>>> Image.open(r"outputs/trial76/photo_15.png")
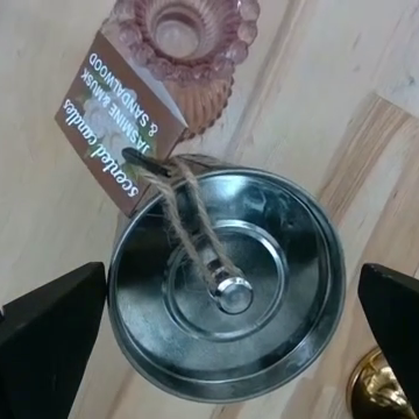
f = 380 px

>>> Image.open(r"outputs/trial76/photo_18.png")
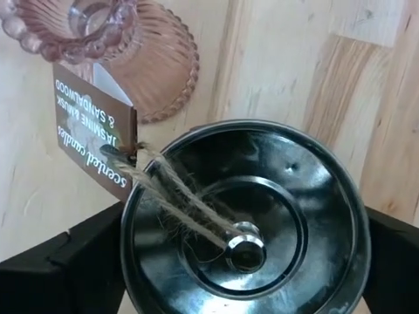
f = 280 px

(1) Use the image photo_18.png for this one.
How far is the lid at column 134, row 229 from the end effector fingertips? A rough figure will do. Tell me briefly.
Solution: Around 4 cm, I'd say.
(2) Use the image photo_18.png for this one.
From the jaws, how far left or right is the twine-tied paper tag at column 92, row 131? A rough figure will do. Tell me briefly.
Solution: 5 cm left, approximately.
